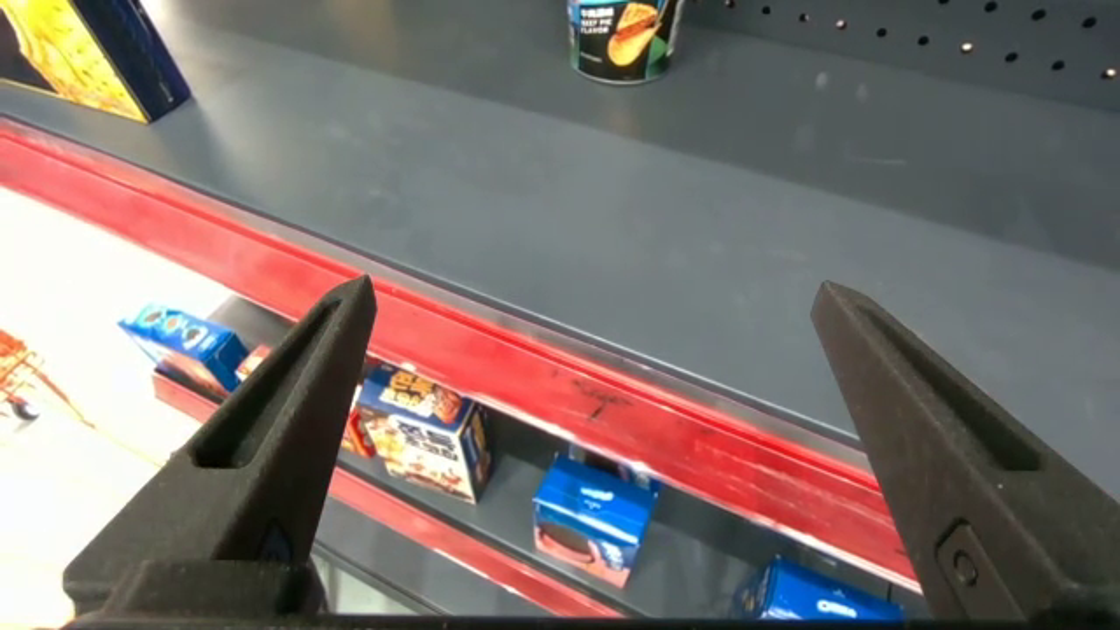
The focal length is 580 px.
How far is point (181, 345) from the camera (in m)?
0.617
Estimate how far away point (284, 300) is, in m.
0.317
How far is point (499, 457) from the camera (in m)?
0.612
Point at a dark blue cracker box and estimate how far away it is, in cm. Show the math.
Location: (592, 510)
Opposite edges: (536, 494), (641, 542)
Size in the image = sqrt((641 - 536)^2 + (542 - 494)^2) = 115 px
Physical size: about 9.0 cm
Depth = focal length * physical size / size in the image = 580 * 9.0 / 115 = 45.4 cm
